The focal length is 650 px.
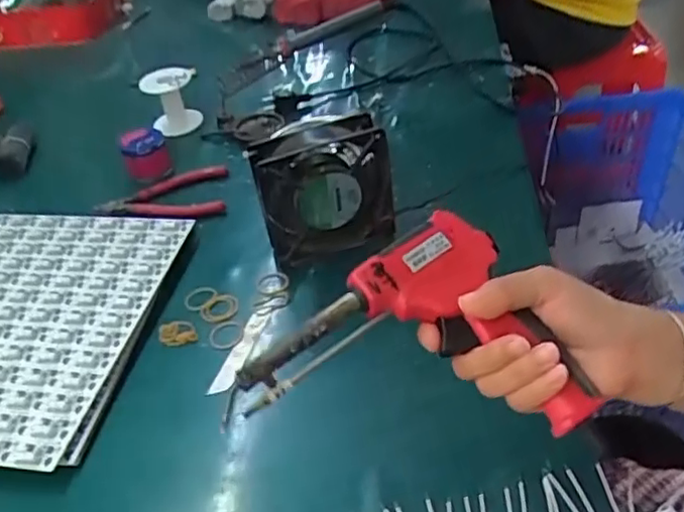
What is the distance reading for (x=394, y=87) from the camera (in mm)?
821

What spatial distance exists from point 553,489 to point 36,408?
1.248 ft

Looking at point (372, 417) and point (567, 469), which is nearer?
point (567, 469)

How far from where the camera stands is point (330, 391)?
483 millimetres

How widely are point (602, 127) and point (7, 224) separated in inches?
45.90

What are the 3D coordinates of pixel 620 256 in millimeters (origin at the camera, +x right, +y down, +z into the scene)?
(636, 1, 1478)

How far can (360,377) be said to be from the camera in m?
0.489

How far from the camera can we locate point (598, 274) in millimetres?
1374

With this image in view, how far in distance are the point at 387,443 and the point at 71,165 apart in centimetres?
86.0

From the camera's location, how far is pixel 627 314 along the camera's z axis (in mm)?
381

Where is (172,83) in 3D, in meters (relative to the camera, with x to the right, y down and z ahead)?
(-0.220, -0.224, 0.837)

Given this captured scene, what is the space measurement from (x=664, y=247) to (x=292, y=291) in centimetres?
94.2

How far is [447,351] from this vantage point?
0.379 meters

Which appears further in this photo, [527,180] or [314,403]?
[527,180]

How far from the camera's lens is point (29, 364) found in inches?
20.98

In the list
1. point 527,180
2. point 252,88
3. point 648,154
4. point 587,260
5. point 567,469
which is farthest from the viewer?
point 587,260

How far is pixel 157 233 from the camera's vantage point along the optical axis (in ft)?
2.142

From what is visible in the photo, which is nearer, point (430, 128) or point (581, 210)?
point (430, 128)

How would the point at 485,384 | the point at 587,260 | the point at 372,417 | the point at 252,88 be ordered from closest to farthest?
the point at 485,384, the point at 372,417, the point at 252,88, the point at 587,260

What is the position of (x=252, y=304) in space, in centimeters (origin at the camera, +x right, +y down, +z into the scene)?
(-8.0, 4.4, 57.9)

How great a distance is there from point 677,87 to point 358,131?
1.058 metres

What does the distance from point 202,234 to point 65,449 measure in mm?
255

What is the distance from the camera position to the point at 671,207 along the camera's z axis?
1.335 metres
